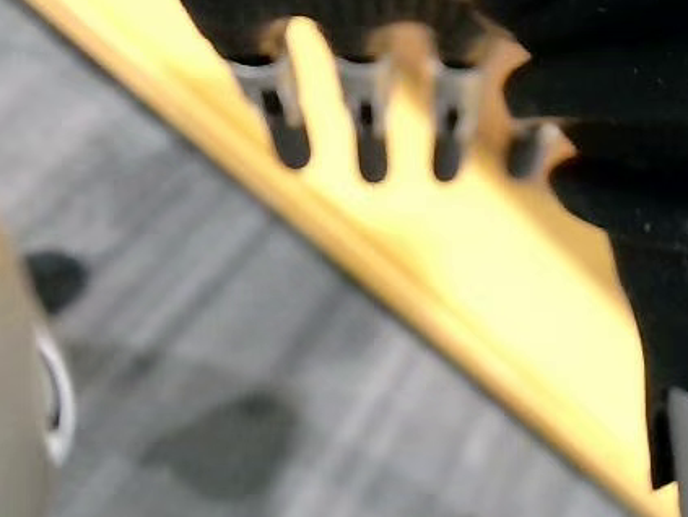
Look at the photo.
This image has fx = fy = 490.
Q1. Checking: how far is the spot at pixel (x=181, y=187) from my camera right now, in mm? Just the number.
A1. 584

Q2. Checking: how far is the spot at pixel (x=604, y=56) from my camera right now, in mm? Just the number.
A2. 57

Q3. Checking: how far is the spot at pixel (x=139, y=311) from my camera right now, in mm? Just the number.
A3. 542

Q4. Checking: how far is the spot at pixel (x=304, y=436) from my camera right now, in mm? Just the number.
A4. 574

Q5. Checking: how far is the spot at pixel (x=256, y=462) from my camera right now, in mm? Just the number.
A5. 549

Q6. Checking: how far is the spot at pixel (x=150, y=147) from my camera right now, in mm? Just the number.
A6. 581

